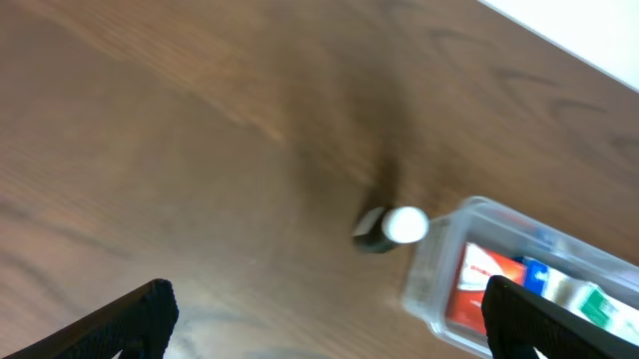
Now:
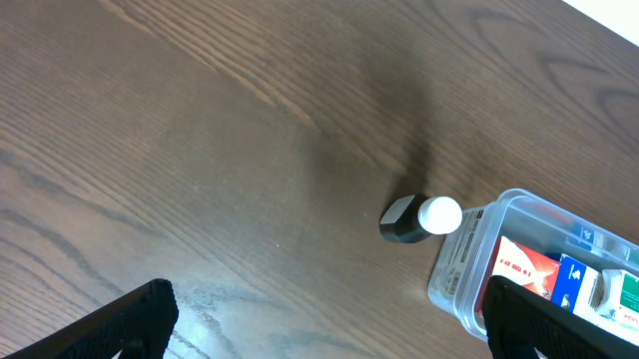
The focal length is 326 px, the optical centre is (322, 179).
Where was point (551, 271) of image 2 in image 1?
[518, 274]
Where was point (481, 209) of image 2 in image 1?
[447, 218]
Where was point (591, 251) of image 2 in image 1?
[554, 253]
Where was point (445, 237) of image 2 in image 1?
[415, 246]
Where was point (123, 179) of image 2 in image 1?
[93, 202]
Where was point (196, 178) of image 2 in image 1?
[168, 198]
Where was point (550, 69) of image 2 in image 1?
[507, 83]
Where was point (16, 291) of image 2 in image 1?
out of view
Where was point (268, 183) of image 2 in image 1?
[241, 201]
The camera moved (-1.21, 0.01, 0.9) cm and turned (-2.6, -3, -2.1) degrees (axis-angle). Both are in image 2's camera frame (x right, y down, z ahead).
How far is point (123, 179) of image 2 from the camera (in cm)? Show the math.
In image 1: (93, 202)
Lens distortion: small
With the camera's turn undone = (93, 202) rotated by (2.6, 3, 2.1) degrees = (118, 179)
Shift in x = 118 − 123 = -5 px, too small to triangulate
Depth ≈ 33.8 cm
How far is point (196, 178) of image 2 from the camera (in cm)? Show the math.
In image 1: (168, 198)
Lens distortion: small
With the camera's turn undone = (168, 198) rotated by (2.6, 3, 2.1) degrees = (188, 178)
Shift in x = 188 − 196 = -8 px, too small to triangulate
Depth ≈ 34.7 cm
